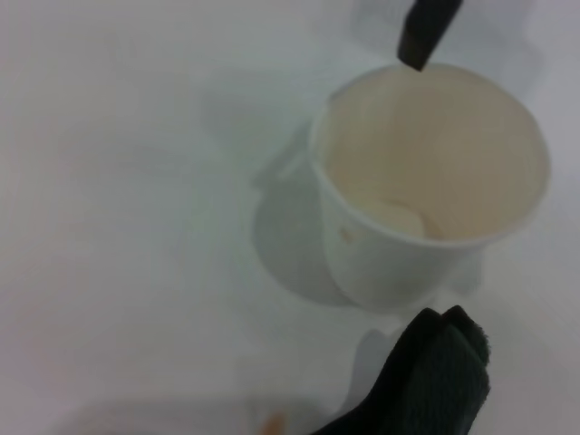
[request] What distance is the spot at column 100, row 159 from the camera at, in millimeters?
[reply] 264 millimeters
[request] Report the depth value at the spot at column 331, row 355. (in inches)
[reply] 8.7 inches
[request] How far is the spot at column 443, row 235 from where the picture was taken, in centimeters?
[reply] 24.3 centimeters
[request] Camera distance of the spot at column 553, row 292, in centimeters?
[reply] 23.7 centimeters
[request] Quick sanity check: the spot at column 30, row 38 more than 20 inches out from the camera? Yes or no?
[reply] no
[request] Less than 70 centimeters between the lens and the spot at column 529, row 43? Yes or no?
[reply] yes
